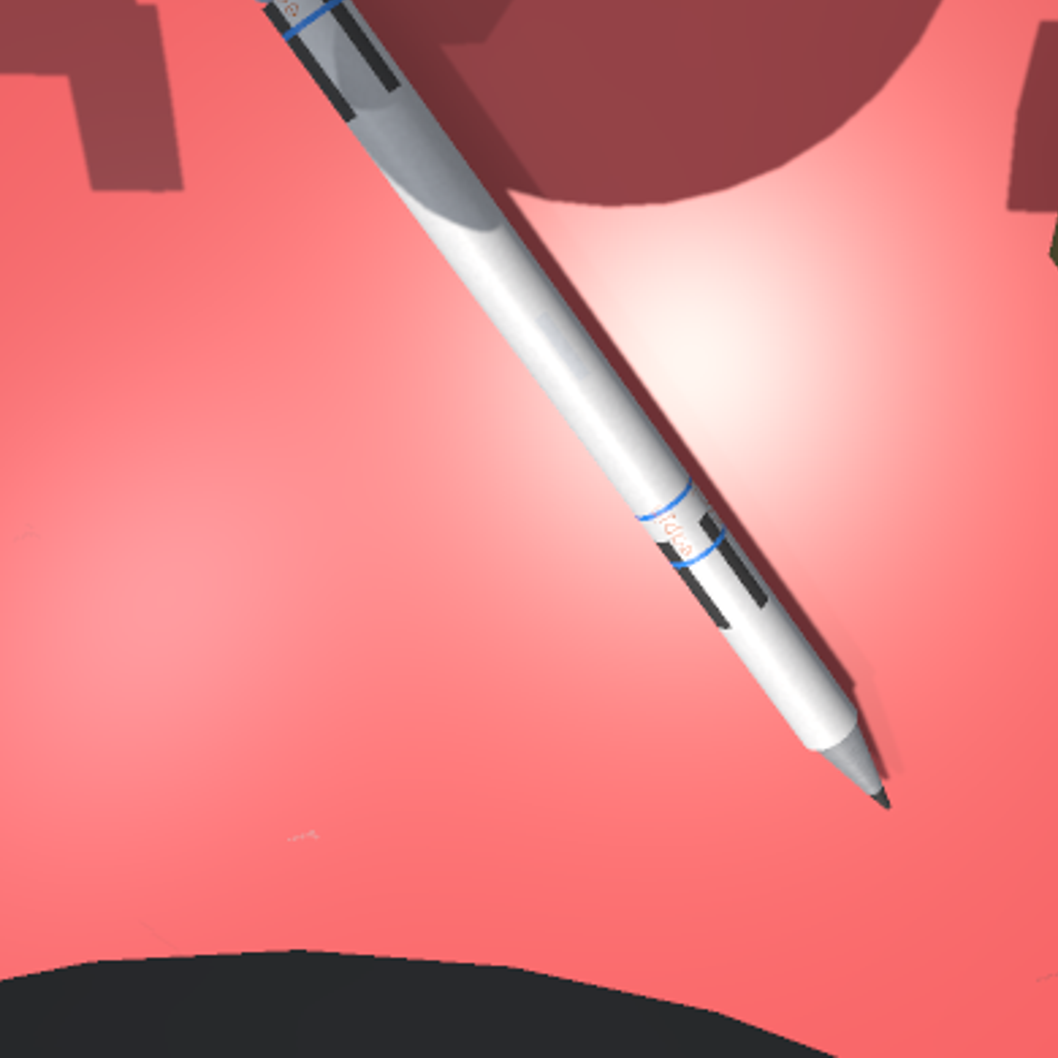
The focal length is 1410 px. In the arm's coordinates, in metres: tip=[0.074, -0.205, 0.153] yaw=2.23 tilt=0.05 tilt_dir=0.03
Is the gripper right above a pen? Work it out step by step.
Pen: at (519, 299)
Going straight down, the gripper lands at: (588, 415)
Offset right in the picture ≈ -0.007 m
Offset up in the picture ≈ 0.014 m
Picture right, in the arm's axes = (cos(yaw), sin(yaw)) = (cos(2.23), sin(2.23)) = (-0.612, 0.790)
Picture up, in the arm's axes = (-sin(yaw), cos(yaw)) = (-0.790, -0.612)
Move = offset right × picture right + offset up × picture up = -0.007 × (-0.612, 0.790) + 0.014 × (-0.790, -0.612) = (-0.007, -0.014) m
Target = tip + move = (0.074, -0.205) + (-0.007, -0.014) = (0.067, -0.219) m
Distance to move = √((-0.007)² + (-0.014)²) = 0.016 m
Lined up (within 0.02 m)? 0.016 < 0.02, so yes
